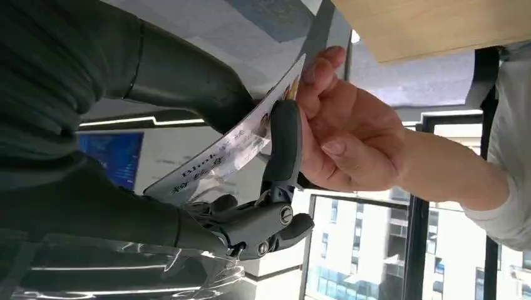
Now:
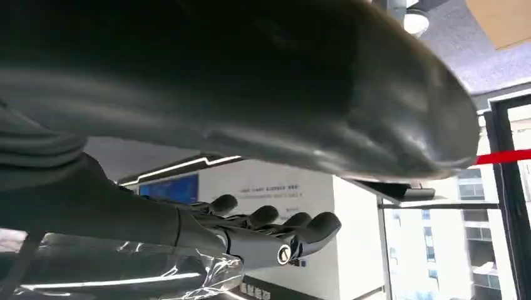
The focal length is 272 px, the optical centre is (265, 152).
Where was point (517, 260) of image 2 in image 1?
[420, 255]
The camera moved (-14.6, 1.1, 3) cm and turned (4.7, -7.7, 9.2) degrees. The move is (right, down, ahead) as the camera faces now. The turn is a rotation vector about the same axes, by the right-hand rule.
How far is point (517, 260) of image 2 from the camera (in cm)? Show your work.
Match in image 1: (420, 255)
Lens distortion: small
With the camera's turn undone = (420, 255) rotated by (-4.7, 7.7, -9.2) degrees = (498, 260)
Disparity in x = 498 - 517 = -19 px
Pixels from centre = 498 - 265 = 233 px
Depth = (focal length * move right - pixels from centre * move ahead) / disparity = (272 * (-14.6) - 233 * 3) / (-19) = (-3971.2 - 699) / (-19) = -4670.2 / (-19) = 245.8 cm
